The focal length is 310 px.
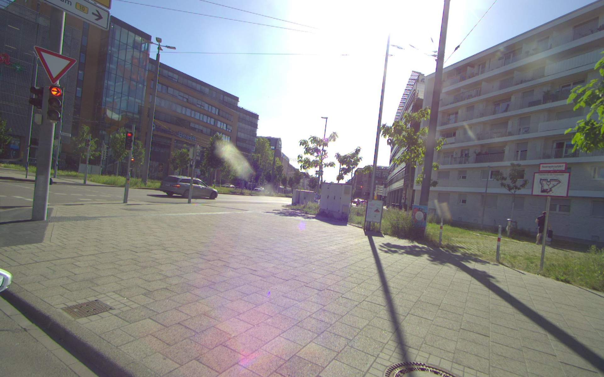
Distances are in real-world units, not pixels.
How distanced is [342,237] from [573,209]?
31.0m

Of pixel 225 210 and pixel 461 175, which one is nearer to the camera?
pixel 225 210

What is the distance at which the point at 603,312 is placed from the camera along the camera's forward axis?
16.0 ft

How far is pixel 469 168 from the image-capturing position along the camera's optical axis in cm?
4013

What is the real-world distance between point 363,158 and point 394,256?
26022 millimetres

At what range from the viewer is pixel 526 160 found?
3292cm

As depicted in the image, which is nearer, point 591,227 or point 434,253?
point 434,253

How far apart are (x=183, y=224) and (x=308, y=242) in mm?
3827

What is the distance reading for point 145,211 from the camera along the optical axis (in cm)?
1192

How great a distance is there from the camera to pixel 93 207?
11.6 m

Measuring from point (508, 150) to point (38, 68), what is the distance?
40.6 meters

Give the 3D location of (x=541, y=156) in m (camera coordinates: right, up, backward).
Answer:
(24.43, 3.94, -31.84)

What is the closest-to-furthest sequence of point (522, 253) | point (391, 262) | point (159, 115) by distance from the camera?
point (391, 262)
point (522, 253)
point (159, 115)

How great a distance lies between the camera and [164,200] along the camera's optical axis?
62.9 feet

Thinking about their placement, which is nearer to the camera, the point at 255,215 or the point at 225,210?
the point at 255,215

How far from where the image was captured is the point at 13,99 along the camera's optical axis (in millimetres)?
47168

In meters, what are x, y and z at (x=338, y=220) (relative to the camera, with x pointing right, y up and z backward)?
(1.86, -1.18, -16.27)

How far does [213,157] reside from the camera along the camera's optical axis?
35324mm

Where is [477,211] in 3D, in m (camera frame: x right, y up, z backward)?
(21.84, -1.76, -39.04)

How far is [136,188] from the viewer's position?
2564 centimetres

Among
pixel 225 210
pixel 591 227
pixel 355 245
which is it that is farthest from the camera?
pixel 591 227

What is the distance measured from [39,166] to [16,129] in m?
17.8

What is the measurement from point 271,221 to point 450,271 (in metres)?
7.46
